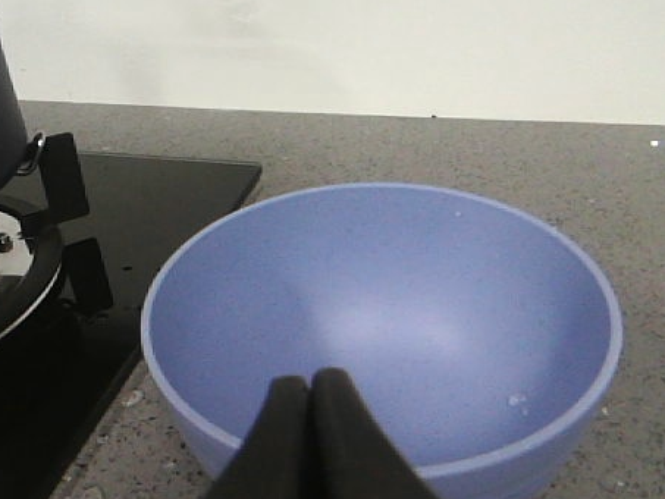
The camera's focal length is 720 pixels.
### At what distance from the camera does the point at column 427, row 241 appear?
roughly 28.9 centimetres

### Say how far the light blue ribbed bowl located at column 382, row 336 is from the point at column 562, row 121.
roughly 31.2 centimetres

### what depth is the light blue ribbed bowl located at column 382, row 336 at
roughly 29.6 centimetres

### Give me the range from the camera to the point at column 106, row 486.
roughly 26.1 centimetres

